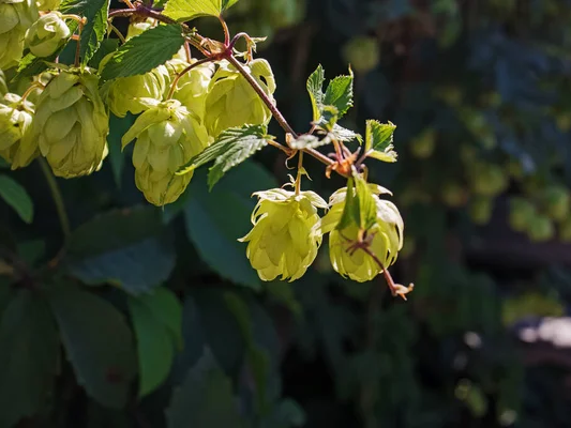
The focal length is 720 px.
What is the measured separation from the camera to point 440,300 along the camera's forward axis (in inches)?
73.3

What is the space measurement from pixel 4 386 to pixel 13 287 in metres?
0.11

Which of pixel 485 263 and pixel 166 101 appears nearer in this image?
pixel 166 101

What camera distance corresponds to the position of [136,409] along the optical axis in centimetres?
98

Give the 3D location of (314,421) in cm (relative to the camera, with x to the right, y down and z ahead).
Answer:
(7, 52, 179)

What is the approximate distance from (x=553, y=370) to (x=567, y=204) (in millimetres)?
614

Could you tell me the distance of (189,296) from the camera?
102 cm

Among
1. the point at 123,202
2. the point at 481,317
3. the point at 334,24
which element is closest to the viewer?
the point at 123,202

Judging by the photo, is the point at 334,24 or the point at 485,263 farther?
the point at 485,263

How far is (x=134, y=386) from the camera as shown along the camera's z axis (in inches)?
39.7

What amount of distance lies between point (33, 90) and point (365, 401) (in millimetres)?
1420

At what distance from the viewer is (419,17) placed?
1533mm

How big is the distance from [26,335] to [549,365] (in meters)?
1.74

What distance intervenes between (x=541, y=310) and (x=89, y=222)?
1.50 metres

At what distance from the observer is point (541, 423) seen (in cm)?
197

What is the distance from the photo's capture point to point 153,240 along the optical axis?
87 cm

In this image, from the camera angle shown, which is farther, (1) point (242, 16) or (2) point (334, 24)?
(2) point (334, 24)

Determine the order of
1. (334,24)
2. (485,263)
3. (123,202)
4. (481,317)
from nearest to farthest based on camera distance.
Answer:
(123,202) < (334,24) < (481,317) < (485,263)

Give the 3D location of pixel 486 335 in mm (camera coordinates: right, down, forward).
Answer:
(541, 327, 1931)

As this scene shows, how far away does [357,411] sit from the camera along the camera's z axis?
177cm

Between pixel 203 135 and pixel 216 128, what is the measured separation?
0.01 metres

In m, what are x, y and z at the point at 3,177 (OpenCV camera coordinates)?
(-0.26, -0.03, 0.67)

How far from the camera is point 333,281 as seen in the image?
68.3 inches
